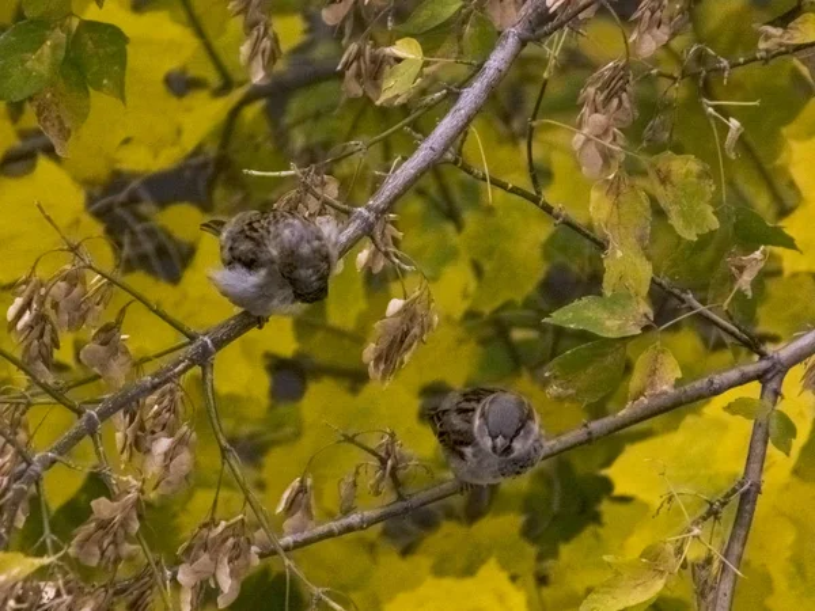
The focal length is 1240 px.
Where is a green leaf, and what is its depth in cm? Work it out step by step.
Pixel: (624, 235)
Opposite edges: (616, 179), (632, 293)
Span in the image = sqrt((632 - 616)**2 + (293 - 179)**2) = 115 px
Physical span ~ 8.3 cm
Distance from the camera = focal length * physical span / span in the image = 1240 * 8.3 / 115 = 89.5 cm
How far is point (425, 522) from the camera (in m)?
1.331
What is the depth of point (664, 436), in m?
1.329
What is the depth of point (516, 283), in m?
1.321
